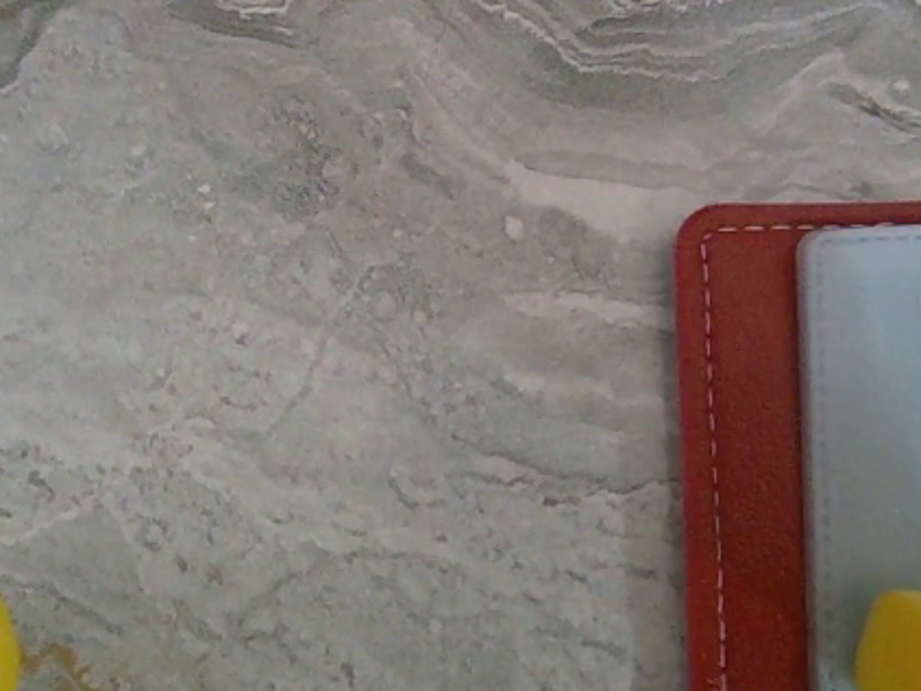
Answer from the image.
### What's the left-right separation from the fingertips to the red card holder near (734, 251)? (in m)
0.036 to the right

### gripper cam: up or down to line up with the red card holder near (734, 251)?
up

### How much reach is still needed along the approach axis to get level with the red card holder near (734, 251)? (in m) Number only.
0.030

